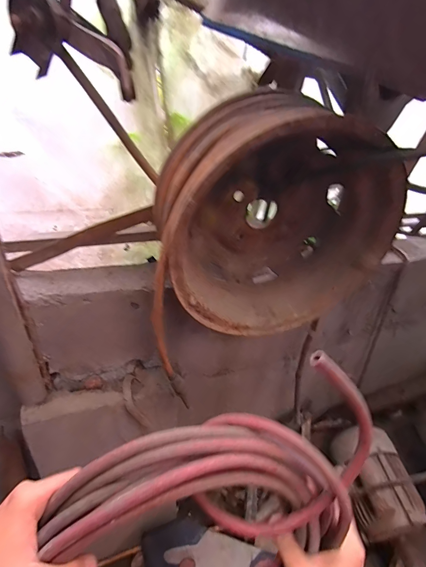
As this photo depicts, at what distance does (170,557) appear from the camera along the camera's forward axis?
0.910 metres

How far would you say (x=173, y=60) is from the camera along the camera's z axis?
500mm

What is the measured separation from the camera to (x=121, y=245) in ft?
2.320

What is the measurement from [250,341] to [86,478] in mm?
591

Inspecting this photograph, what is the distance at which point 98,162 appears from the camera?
61.2cm

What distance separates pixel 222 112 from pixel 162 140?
0.550 ft

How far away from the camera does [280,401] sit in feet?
3.511

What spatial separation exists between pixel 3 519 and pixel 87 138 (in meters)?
0.558

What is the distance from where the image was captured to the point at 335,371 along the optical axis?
0.279 m

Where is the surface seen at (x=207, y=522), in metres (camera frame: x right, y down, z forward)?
(-0.019, 0.828, 1.135)

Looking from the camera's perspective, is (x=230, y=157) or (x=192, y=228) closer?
(x=230, y=157)

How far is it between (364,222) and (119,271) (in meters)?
0.466

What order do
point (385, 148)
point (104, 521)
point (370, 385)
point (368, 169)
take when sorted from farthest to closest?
point (370, 385)
point (368, 169)
point (385, 148)
point (104, 521)

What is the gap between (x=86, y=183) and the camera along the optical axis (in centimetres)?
62.5

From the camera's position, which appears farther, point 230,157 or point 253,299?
point 253,299

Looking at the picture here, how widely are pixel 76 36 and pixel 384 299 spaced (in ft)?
2.860

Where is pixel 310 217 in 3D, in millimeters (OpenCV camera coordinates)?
(179, -121, 599)

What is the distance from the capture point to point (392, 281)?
33.78 inches

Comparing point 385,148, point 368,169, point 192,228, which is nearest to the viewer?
point 385,148

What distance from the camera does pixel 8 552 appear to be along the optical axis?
10.62 inches

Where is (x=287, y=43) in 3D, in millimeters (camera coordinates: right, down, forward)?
(88, -283, 385)

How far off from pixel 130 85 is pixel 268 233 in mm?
326

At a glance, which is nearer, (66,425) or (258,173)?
(258,173)
